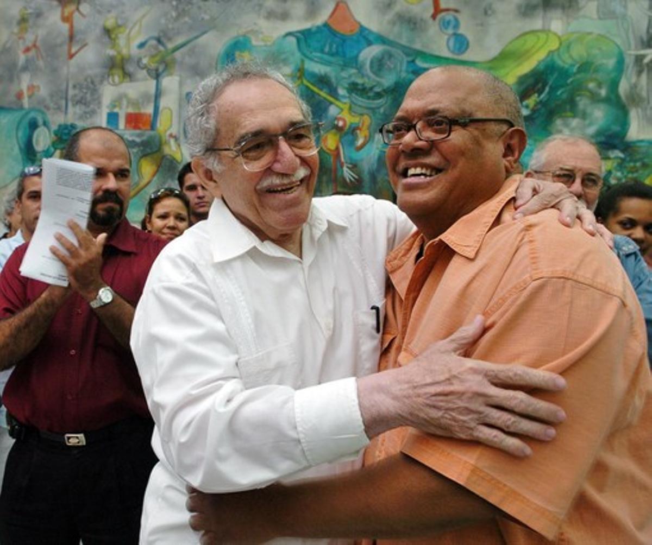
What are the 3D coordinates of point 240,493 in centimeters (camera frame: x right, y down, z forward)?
(-19, 49, 160)

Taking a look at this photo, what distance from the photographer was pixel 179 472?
155 cm

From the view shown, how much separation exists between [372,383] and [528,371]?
1.04ft

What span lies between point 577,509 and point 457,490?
0.89ft

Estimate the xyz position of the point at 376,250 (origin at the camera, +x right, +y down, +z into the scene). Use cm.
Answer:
(15, -6, 208)

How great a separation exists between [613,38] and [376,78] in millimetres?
2295

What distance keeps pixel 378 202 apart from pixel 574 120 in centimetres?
528

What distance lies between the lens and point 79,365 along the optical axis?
284cm

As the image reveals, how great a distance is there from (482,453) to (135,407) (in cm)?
190

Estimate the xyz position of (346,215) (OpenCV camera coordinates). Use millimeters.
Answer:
(59, -167, 2109)

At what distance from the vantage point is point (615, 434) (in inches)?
57.4

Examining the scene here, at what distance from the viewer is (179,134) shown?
789 centimetres

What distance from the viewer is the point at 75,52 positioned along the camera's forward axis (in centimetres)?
815

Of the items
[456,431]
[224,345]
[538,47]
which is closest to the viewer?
[456,431]

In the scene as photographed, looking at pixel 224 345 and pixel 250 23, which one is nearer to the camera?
pixel 224 345

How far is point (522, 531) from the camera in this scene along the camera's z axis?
1374 mm

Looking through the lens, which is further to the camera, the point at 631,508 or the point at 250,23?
the point at 250,23

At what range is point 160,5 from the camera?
802 centimetres

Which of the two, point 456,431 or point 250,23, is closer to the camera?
point 456,431

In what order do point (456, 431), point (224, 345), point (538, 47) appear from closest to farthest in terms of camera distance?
point (456, 431) < point (224, 345) < point (538, 47)

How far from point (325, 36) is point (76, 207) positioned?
18.0 feet

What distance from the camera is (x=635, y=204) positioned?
3637 mm

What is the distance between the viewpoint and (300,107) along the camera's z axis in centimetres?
193
